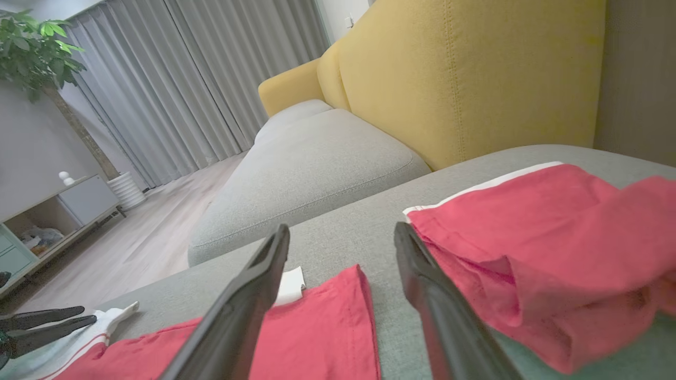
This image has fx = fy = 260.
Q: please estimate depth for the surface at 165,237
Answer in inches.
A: ~65.5 in
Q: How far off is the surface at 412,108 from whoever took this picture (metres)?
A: ~0.573 m
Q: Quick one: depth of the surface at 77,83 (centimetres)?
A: ~290.1 cm
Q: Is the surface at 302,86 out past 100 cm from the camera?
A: yes
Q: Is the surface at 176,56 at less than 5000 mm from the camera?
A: yes
